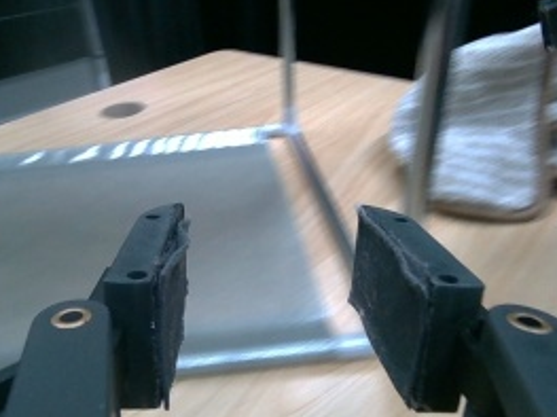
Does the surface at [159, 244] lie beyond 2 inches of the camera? Yes.
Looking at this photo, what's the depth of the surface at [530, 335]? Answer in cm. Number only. 6.8
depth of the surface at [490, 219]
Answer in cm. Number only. 32.4
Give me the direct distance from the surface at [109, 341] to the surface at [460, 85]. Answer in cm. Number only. 34.7
